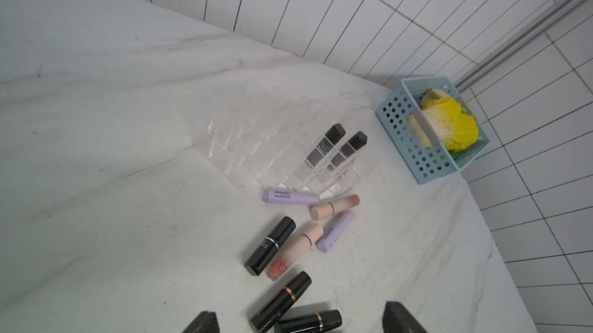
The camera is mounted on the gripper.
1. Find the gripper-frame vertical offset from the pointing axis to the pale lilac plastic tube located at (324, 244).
4.1 inches down
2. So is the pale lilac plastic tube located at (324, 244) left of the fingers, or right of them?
Right
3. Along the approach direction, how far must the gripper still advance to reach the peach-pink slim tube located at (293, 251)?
5.8 inches
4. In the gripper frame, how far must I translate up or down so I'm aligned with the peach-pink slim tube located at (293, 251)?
3.6 inches down
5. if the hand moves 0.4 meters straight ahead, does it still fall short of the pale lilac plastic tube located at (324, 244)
Nope
